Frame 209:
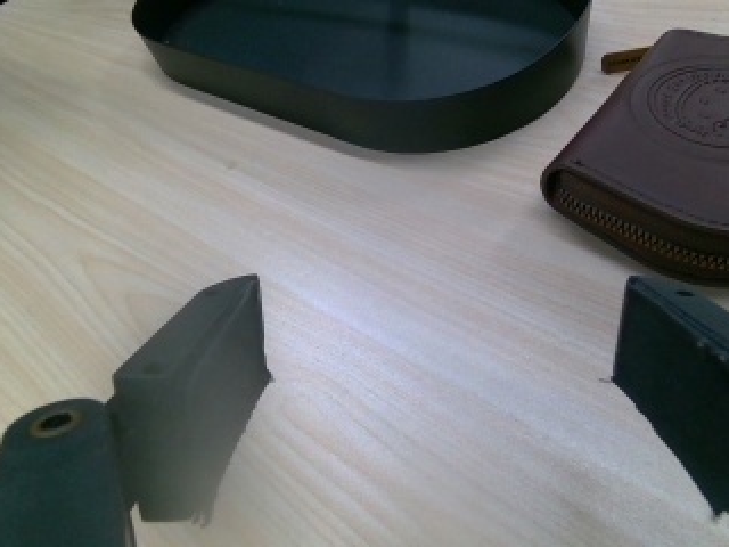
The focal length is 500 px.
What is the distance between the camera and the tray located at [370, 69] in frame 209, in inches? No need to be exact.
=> 11
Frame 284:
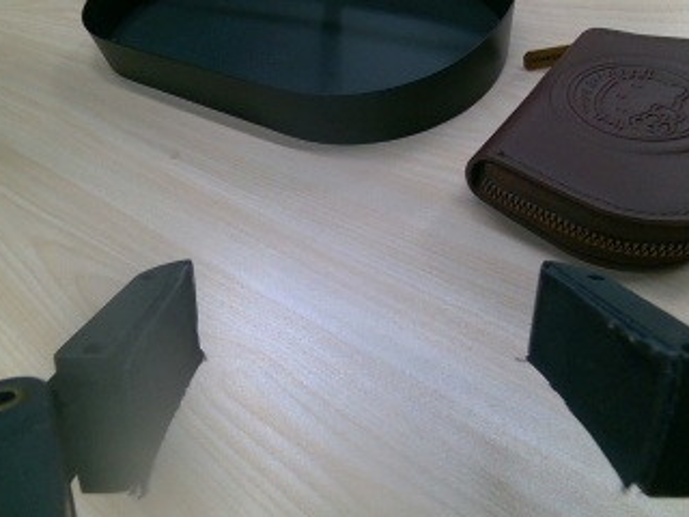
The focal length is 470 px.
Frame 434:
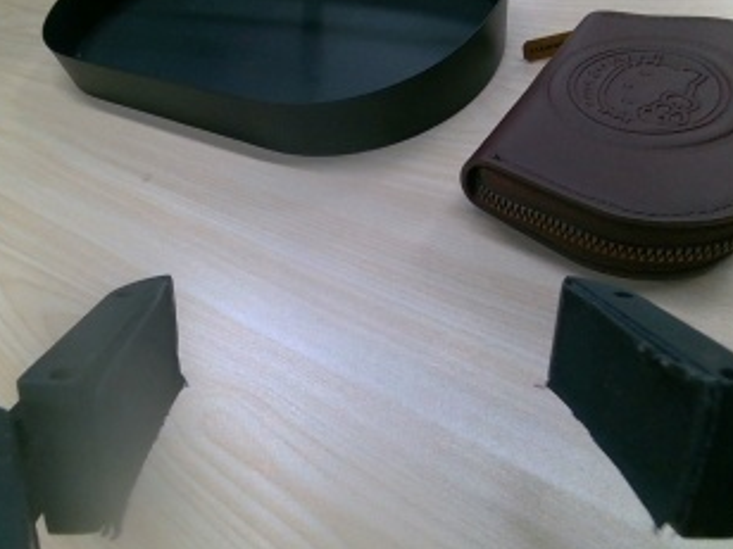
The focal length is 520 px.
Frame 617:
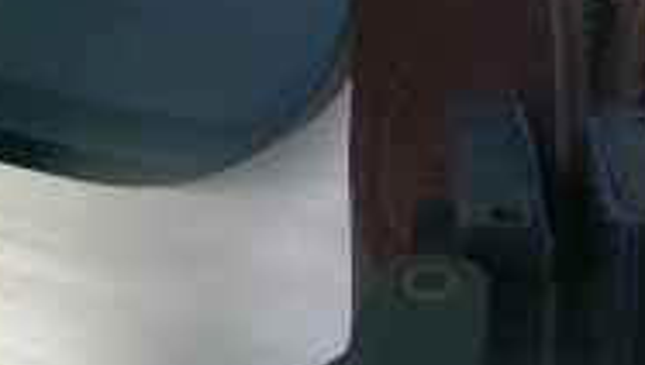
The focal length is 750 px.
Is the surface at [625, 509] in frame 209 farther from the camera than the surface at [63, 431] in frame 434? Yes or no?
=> yes
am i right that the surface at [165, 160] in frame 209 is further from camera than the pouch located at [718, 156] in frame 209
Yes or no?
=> yes
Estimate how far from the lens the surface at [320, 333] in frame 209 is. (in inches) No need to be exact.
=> 7
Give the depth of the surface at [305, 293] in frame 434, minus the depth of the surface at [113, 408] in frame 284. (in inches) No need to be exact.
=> 5
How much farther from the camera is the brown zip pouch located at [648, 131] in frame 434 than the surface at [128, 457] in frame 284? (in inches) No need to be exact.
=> 4
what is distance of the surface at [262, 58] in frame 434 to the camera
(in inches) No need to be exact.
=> 11
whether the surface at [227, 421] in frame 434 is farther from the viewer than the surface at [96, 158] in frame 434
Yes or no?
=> no
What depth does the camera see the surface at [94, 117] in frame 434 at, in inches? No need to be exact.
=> 11
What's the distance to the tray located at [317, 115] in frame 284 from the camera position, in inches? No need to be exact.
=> 9
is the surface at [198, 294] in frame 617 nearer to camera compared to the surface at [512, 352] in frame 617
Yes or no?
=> no
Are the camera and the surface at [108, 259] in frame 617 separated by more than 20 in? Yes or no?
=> no
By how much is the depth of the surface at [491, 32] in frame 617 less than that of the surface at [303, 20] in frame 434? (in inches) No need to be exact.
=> 8
